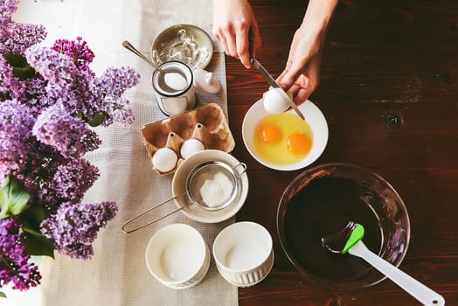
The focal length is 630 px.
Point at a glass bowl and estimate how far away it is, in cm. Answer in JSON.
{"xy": [333, 205], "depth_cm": 103.1}
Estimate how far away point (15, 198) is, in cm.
85.8
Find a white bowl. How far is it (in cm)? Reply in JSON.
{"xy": [309, 118], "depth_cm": 111.2}
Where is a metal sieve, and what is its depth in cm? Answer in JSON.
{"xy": [204, 190], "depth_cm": 104.3}
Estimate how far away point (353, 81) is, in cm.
113.3
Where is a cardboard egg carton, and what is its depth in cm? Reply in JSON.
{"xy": [187, 129], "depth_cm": 112.7}
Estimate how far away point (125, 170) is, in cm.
110.2
